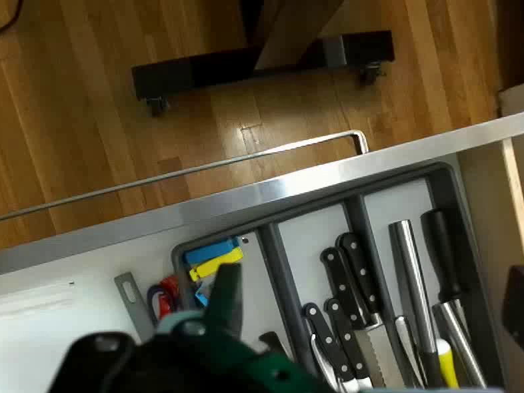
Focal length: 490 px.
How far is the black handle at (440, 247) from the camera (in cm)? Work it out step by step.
Actual size ≈ 11.2 cm
Edge pixels: (432, 209), (452, 298)
Size in the image = √((452 − 432)² + (298 − 209)²) = 91 px
Depth = focal length × actual size / size in the image = 490 × 11.2 / 91 = 60.3 cm
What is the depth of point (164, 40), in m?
1.173
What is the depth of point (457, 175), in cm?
58.4
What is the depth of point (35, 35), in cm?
112.6
